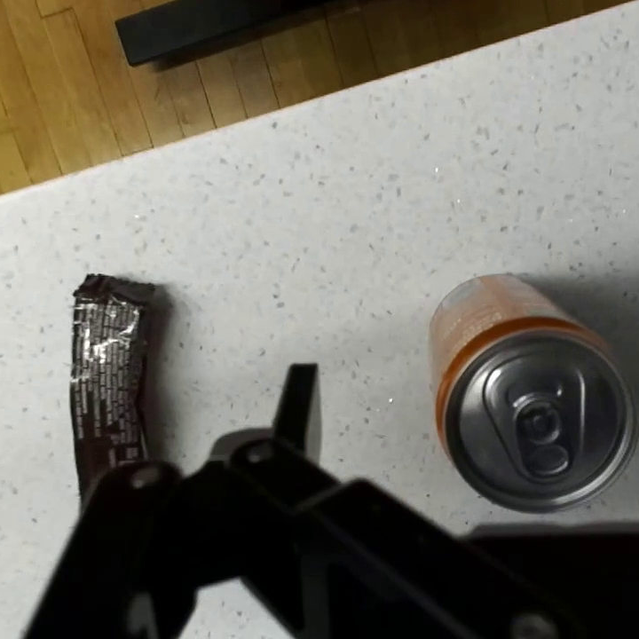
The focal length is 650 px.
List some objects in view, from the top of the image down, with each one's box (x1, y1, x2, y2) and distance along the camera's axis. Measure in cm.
brown snack bar wrapper: [70, 274, 155, 498], 26.4 cm
orange soda can: [430, 274, 638, 512], 17.3 cm

